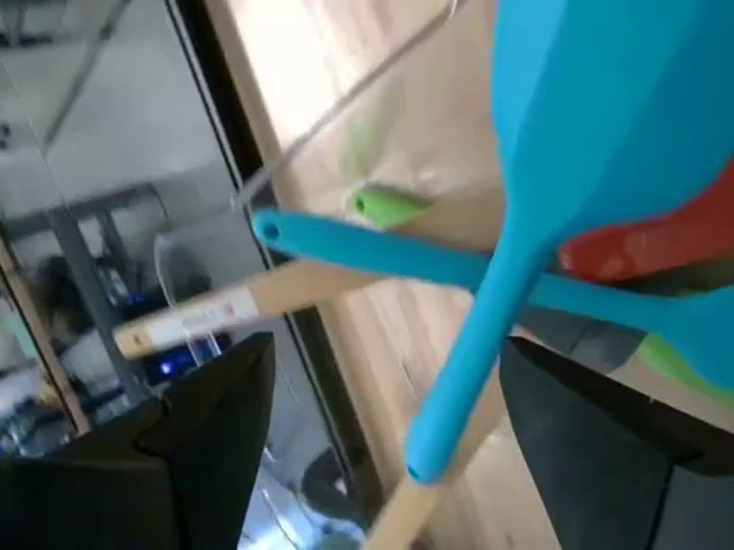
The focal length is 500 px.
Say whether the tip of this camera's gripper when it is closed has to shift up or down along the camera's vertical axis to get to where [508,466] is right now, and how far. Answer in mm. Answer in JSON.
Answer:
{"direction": "down", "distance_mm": 86}

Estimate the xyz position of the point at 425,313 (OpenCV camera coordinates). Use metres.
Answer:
(0.033, 0.022, 0.277)

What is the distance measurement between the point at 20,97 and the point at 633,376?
3836 mm

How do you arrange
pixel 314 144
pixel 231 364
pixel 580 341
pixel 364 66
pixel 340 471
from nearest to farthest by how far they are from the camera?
pixel 231 364 < pixel 580 341 < pixel 364 66 < pixel 314 144 < pixel 340 471

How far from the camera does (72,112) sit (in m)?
2.966

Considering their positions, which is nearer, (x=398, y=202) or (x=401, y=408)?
(x=398, y=202)

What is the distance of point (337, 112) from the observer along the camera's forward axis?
267 millimetres

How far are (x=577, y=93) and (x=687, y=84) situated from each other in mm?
14

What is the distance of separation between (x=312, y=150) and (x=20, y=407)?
112.33 inches

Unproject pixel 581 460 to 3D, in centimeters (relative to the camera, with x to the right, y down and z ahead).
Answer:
(3.3, 2.9, 7.7)

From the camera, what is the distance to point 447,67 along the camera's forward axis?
0.208 metres

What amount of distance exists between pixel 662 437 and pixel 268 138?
302 millimetres

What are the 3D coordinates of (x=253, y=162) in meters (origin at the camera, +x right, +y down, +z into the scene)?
(-0.080, -0.078, 0.343)

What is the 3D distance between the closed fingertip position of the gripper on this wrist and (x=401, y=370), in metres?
0.209

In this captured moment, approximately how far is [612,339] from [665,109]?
100mm

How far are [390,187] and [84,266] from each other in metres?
2.466

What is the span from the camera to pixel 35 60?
2.944 metres

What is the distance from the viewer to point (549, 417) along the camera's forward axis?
0.282ft

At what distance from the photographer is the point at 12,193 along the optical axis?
2.995 m

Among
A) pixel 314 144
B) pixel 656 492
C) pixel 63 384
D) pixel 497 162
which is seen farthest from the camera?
pixel 63 384

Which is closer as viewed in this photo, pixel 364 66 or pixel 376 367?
pixel 364 66

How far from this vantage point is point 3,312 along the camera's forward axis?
252.0 centimetres

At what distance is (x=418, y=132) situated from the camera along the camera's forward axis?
0.761ft

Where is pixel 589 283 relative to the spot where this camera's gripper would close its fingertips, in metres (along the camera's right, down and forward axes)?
(0.060, -0.018, 0.040)

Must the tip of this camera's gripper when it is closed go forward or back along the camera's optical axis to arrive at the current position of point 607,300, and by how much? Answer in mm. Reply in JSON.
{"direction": "forward", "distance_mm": 37}

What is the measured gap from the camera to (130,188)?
9.306 feet

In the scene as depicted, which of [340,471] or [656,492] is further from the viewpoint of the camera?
[340,471]
